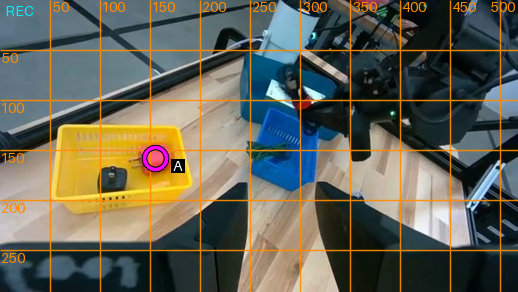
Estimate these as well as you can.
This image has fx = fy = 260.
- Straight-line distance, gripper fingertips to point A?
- approx. 31.7 centimeters
